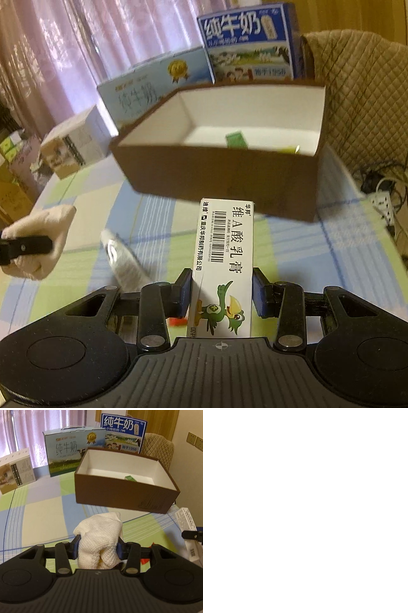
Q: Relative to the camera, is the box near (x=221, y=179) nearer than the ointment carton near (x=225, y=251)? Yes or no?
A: No
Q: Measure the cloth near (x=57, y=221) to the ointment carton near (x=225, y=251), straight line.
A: 0.182 m
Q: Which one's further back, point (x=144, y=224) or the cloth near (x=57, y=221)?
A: Point (x=144, y=224)
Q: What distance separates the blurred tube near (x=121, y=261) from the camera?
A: 0.339 m
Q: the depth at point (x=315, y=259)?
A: 0.263 m
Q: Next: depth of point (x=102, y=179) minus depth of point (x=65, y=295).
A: 0.214 m
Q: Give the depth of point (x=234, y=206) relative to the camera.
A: 0.151 m
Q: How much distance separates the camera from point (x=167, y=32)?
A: 1.131 m
